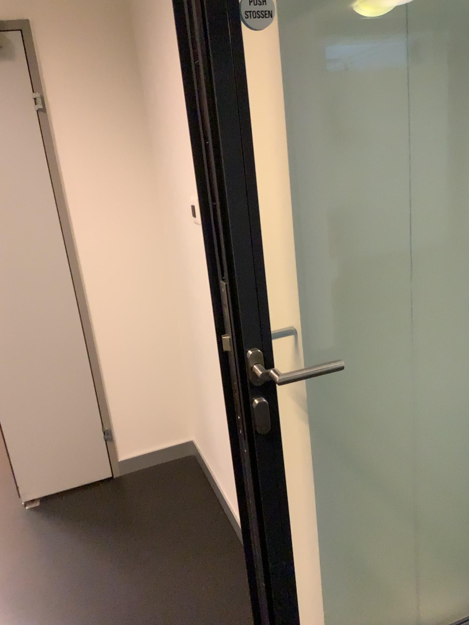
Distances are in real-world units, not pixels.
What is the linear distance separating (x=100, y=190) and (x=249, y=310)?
154cm

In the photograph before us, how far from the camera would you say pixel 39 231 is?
2199 millimetres

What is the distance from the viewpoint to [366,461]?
4.15 ft

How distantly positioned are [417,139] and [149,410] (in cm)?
190

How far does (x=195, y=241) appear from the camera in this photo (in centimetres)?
201

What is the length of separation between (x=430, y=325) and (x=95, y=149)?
161 cm

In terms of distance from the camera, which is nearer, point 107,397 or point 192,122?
point 192,122

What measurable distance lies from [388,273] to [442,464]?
549 millimetres

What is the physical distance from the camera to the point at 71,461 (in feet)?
8.18

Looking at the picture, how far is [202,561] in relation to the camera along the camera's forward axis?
1938mm

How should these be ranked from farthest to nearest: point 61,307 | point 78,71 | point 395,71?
1. point 61,307
2. point 78,71
3. point 395,71

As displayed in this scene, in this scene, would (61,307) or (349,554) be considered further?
(61,307)

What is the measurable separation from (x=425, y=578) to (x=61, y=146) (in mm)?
2014

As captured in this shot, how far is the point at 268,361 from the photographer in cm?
96

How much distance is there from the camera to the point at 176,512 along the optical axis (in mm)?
2242

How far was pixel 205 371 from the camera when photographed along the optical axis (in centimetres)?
203

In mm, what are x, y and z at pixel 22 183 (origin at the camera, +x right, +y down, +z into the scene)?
(-867, -503, 2139)

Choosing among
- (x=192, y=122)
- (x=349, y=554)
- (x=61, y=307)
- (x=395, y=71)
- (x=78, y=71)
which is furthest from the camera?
(x=61, y=307)

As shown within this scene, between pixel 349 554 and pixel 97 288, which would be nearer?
pixel 349 554

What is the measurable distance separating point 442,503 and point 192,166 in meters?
1.09

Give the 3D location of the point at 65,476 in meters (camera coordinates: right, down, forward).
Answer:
(-0.80, 0.82, 2.50)

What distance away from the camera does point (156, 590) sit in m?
1.84

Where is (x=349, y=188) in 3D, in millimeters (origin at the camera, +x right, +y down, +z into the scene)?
(240, -244, 1080)
